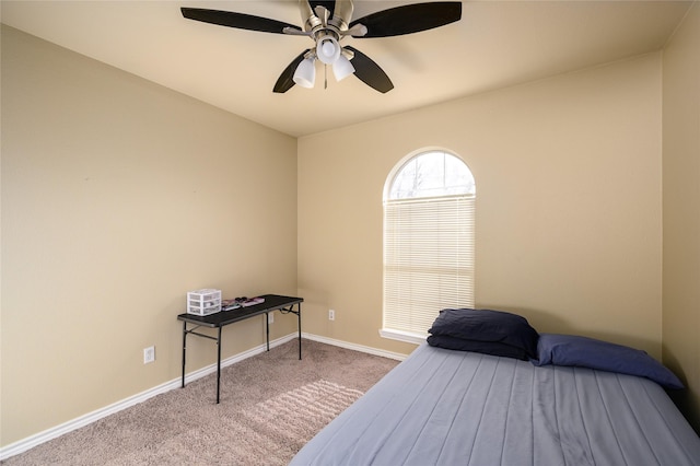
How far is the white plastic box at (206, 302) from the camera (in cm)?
271.3
